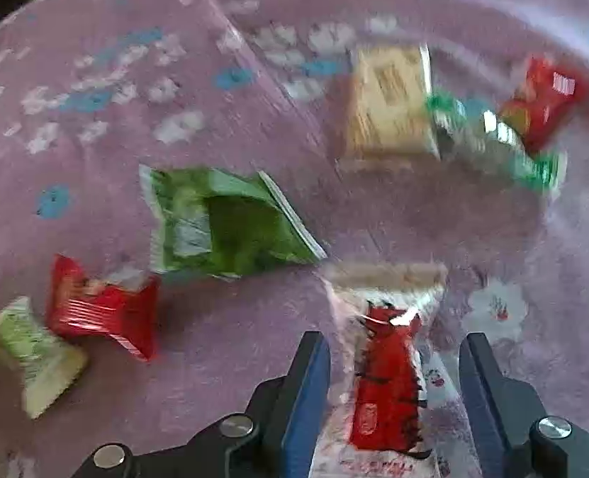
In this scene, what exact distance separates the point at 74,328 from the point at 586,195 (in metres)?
0.215

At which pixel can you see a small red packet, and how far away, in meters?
[106, 309], 0.150 meters

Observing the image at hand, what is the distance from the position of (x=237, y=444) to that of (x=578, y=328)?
118mm

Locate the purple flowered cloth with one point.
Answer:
(117, 83)

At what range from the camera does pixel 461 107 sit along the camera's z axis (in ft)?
0.565

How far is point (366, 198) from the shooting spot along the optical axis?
17.2 cm

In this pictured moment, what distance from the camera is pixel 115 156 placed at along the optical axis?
22.4 cm

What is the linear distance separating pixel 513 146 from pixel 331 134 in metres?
0.082

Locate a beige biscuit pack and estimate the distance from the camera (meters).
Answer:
(390,107), 0.185 meters

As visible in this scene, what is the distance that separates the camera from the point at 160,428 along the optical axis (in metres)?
0.139

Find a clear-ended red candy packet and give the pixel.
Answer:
(390, 384)

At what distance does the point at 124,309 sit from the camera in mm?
148

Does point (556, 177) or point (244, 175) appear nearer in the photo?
point (556, 177)

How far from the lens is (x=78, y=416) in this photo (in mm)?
148

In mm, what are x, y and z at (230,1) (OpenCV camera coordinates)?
(-58, -180, 300)

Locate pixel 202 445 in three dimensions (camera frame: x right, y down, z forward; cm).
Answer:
(-1.9, 3.7, 7.3)

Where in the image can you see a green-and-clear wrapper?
(489, 139)

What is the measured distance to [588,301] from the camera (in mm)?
127

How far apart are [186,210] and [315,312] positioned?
57 mm

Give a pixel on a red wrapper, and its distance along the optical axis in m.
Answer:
(546, 97), 0.165 m

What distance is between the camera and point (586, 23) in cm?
21.2

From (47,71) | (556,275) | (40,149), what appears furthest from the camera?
(47,71)

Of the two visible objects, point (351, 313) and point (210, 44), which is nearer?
point (351, 313)
